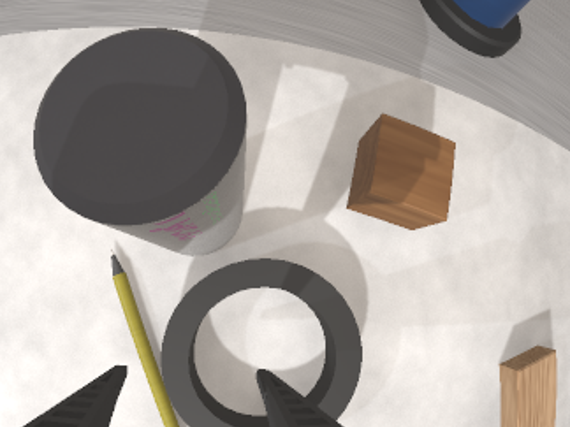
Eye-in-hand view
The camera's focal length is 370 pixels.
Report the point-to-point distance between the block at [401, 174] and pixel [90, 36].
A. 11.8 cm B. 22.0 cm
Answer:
B. 22.0 cm
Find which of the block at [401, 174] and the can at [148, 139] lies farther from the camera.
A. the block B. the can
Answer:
A. the block
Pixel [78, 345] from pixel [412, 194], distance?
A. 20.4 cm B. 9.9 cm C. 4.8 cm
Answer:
A. 20.4 cm
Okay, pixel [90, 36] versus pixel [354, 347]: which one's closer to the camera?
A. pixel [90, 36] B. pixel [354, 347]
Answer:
B. pixel [354, 347]
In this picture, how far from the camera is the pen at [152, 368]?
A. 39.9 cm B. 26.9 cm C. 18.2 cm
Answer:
C. 18.2 cm
